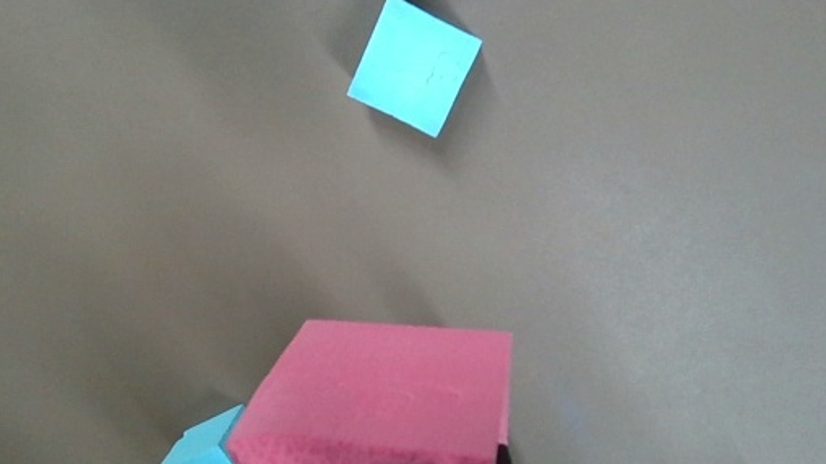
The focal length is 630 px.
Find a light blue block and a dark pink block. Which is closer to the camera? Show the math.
Light blue block: at (416, 64), depth ≈ 36.0 cm
Dark pink block: at (369, 433), depth ≈ 13.0 cm
Compare the depths: 13.0 < 36.0
Closer: dark pink block
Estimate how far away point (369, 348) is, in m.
0.16
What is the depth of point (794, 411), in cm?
47.9
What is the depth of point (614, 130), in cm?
42.2
